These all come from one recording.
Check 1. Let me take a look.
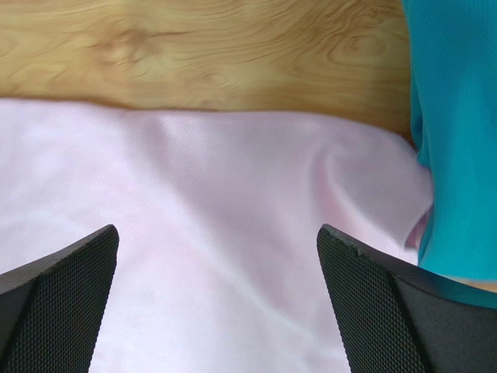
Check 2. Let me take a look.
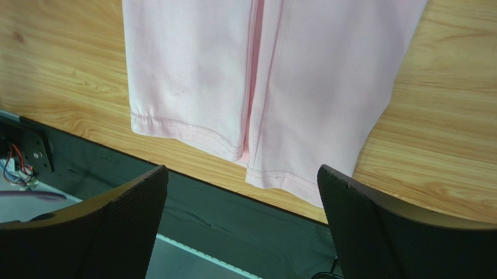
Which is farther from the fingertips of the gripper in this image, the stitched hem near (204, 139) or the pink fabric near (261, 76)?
The stitched hem.
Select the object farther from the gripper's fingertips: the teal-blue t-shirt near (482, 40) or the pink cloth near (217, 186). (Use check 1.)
The teal-blue t-shirt.
